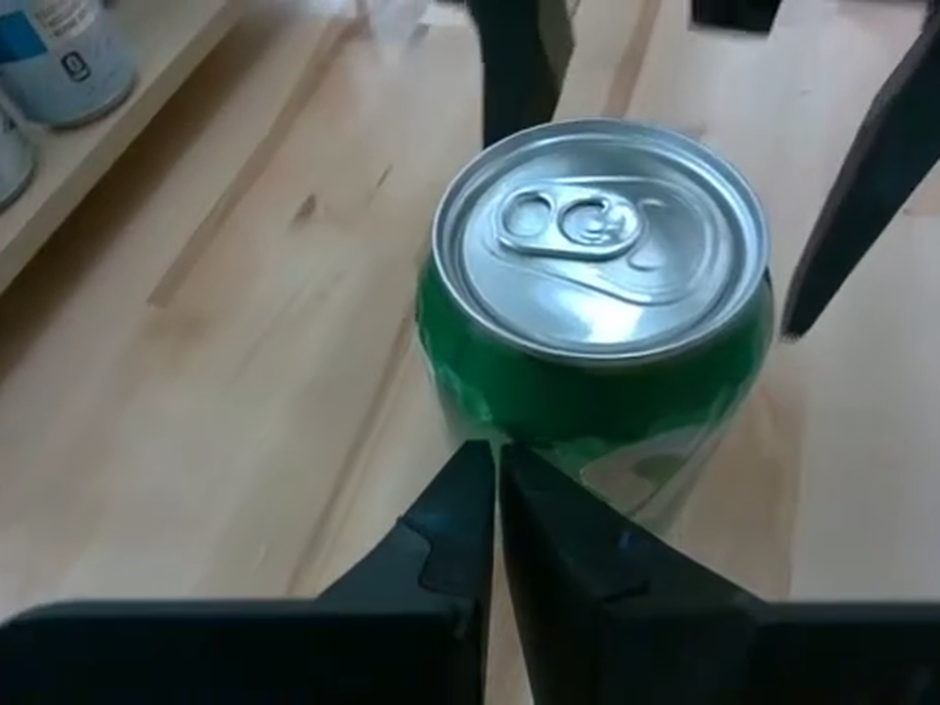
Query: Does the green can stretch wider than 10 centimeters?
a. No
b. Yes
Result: a.
